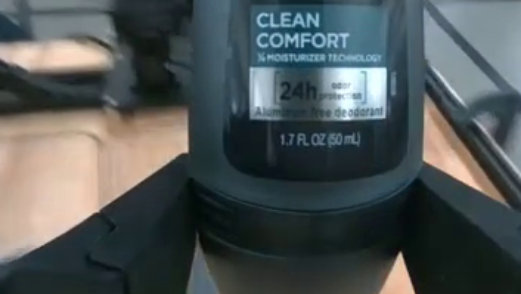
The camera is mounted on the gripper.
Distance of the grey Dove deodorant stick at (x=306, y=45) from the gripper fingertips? 3.7cm
